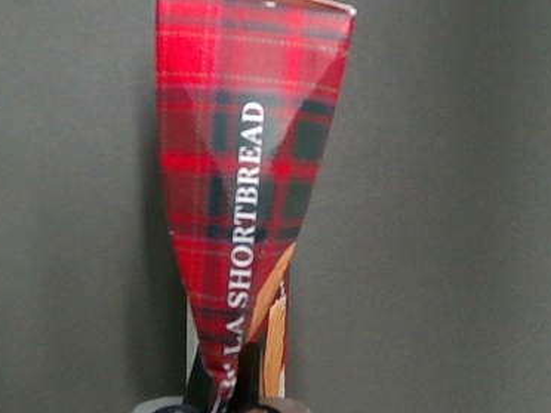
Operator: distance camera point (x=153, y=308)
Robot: about 23.4 centimetres
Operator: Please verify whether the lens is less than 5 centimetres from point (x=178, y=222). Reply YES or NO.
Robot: NO
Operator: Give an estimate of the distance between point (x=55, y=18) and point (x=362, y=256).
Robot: about 15.5 centimetres
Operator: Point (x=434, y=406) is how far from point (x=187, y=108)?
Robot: about 19.6 centimetres
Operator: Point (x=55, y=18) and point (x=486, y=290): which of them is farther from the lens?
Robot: point (x=486, y=290)
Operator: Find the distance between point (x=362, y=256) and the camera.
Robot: about 24.3 centimetres
